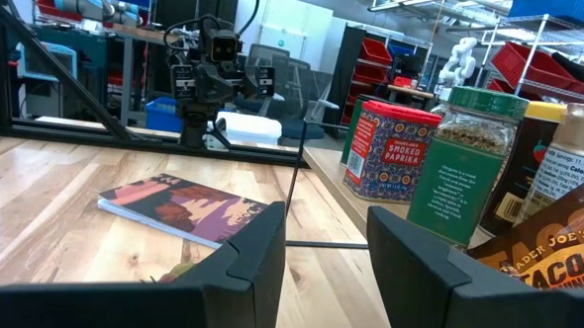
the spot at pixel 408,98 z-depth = 406.4 cm
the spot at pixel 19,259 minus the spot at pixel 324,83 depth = -455.6 cm
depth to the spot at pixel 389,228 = 8.6 cm
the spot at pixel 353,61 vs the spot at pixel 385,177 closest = the spot at pixel 385,177
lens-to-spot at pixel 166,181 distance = 56.0 cm
